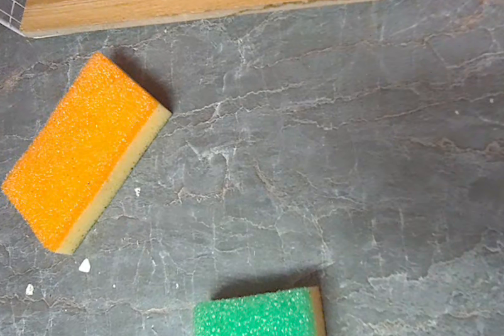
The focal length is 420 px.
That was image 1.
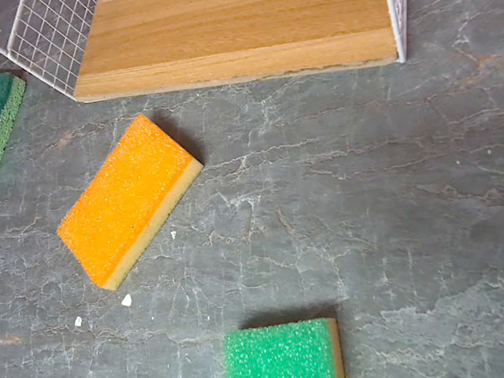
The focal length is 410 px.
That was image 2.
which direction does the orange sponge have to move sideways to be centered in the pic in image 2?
right

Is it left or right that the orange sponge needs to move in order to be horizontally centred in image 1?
right

